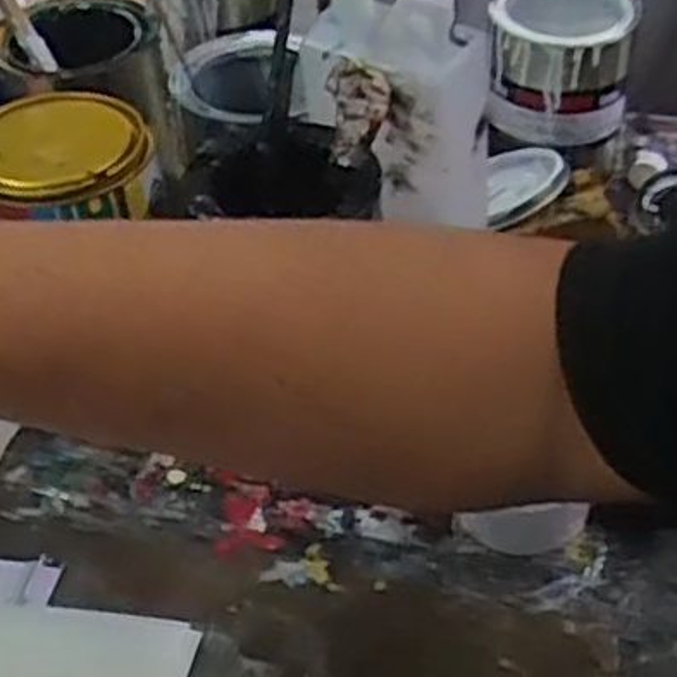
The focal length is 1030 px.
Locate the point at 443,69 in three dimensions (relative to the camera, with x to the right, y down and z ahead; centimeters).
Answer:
(5.8, -14.8, 57.0)

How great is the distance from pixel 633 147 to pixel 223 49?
1.203 ft

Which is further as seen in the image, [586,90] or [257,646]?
[586,90]

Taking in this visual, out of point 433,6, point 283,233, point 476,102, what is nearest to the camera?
point 283,233

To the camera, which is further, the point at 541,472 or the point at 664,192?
the point at 664,192

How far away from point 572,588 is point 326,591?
137 mm

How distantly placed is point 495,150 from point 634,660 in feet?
1.322

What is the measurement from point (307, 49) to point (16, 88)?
8.44 inches

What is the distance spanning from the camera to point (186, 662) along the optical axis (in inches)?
21.26

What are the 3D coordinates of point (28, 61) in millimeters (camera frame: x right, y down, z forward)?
(-209, -188, 723)

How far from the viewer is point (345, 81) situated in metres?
0.553

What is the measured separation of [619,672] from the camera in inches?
20.74

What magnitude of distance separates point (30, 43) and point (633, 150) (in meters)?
0.480

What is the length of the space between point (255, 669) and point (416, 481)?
0.268 meters

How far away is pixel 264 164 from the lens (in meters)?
0.596

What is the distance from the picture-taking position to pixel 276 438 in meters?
0.303

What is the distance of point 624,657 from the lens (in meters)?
0.534

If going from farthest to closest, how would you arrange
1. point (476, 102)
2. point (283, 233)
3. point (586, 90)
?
point (586, 90)
point (476, 102)
point (283, 233)

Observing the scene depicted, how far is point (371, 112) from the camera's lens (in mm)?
561

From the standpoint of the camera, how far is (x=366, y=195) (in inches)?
23.03

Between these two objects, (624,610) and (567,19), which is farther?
(567,19)

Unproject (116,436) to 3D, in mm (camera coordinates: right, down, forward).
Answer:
(-61, 27, 289)

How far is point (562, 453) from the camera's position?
1.037ft
